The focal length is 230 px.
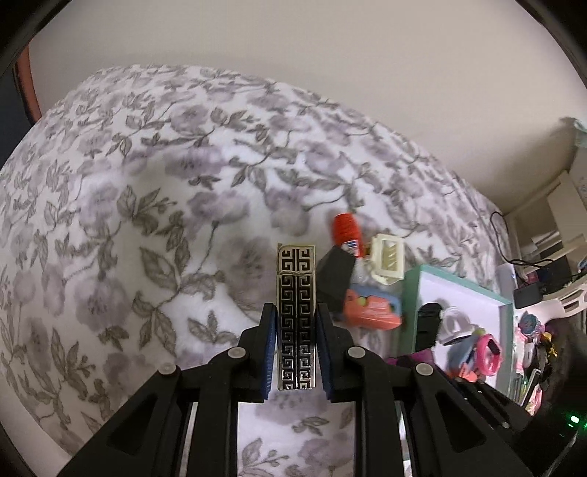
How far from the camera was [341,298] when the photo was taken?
0.588 feet

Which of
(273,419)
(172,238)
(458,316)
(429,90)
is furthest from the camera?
(429,90)

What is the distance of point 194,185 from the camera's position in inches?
9.28

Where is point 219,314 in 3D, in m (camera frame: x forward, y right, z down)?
(0.186, -0.067, 0.068)

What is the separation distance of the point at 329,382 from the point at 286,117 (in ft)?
1.173

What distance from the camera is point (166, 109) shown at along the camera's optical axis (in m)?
0.283

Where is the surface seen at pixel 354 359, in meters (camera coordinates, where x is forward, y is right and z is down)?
(0.072, 0.023, 0.044)

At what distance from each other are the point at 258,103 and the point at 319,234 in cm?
25.4

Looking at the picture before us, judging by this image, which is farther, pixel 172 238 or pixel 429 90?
pixel 429 90

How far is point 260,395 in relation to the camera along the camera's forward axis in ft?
0.205

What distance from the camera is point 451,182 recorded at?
0.388m

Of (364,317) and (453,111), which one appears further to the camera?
(453,111)

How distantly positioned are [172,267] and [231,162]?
0.473ft

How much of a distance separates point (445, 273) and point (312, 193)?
19.7 cm

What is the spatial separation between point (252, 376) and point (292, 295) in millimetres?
53

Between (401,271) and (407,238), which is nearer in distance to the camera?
(401,271)

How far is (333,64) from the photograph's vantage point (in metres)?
0.342

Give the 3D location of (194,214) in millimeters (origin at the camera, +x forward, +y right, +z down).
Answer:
(221, -104, -27)

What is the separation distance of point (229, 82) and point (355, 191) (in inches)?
12.72

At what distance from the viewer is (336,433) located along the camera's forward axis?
0.517 ft

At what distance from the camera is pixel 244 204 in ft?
0.789

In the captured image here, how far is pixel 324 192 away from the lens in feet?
0.894

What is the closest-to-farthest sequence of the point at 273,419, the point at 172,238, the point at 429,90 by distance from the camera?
the point at 273,419 < the point at 172,238 < the point at 429,90
